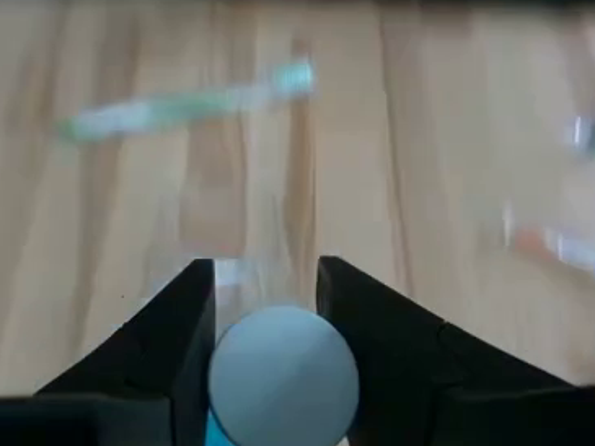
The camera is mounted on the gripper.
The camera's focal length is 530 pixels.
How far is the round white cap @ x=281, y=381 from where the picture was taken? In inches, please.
Approx. 3.1 in.

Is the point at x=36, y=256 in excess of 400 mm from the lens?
Nope.

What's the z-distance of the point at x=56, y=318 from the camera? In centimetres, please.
Approx. 28.9 cm.

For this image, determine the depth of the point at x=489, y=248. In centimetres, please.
Approx. 34.6 cm.

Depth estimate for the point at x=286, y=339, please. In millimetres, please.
Approx. 81 mm.

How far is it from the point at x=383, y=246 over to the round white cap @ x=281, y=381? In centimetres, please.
Approx. 26.5 cm.

